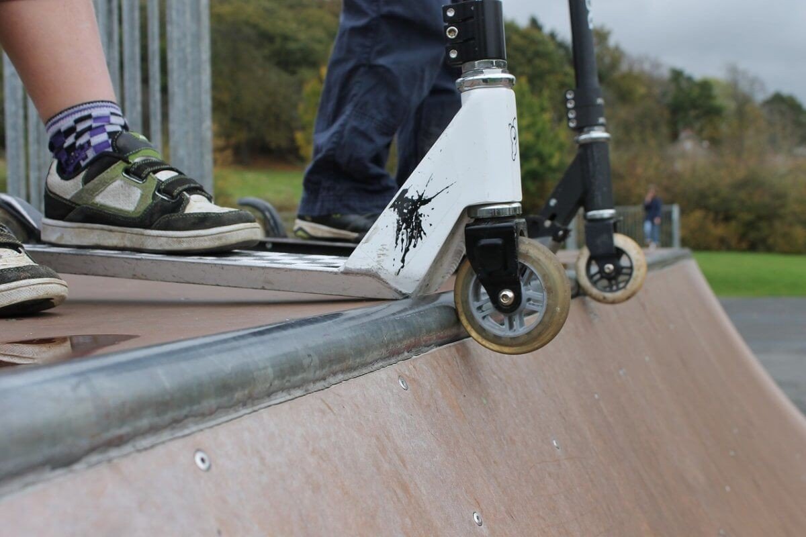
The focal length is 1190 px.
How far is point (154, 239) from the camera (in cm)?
120.3
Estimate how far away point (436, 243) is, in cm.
110.4
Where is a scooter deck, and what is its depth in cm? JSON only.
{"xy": [219, 270], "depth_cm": 116.6}
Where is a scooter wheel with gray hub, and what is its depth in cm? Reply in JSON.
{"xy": [530, 310], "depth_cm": 105.7}
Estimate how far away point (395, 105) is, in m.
1.56
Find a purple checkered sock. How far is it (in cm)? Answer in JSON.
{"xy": [83, 133], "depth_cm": 122.8}
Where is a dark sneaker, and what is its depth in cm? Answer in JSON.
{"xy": [138, 205], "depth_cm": 120.6}
